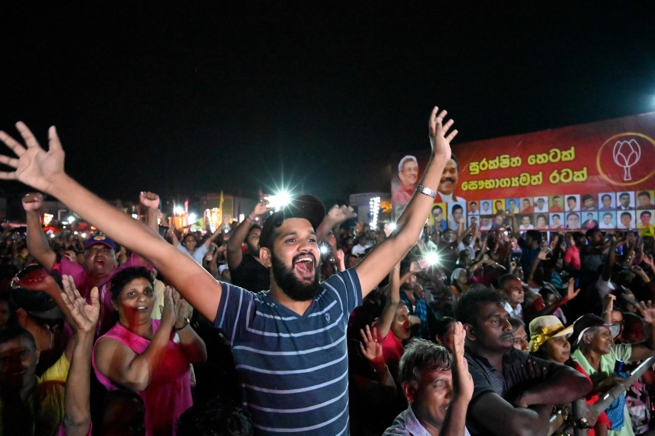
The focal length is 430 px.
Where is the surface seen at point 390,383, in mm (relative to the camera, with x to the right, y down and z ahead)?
(476, 1242, 3270)

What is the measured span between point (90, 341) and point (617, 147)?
54.8 ft

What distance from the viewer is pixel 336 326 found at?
2.06m

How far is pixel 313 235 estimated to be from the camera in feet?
6.97

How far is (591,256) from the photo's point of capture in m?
8.27

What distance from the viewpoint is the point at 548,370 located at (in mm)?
2480

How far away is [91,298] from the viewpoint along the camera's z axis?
2.22m

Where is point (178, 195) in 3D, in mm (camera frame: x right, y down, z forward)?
(-14468, -2162, 42188)

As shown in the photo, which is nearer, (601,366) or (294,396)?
(294,396)

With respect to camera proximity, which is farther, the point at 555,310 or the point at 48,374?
the point at 555,310

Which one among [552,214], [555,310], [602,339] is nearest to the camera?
[602,339]

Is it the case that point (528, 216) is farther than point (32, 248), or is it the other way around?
point (528, 216)

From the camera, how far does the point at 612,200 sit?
14.4 metres

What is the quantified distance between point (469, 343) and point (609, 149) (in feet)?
49.7

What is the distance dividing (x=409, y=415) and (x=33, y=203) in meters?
3.23

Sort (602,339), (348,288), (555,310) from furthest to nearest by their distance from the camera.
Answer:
(555,310), (602,339), (348,288)

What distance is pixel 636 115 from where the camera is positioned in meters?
13.9

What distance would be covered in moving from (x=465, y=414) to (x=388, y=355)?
213cm

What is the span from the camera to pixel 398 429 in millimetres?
2201

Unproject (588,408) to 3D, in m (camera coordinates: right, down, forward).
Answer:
(1.62, 1.18, 2.70)

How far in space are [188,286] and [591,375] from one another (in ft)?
11.0

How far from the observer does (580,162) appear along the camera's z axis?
15.4 metres

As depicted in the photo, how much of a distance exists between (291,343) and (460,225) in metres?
9.59
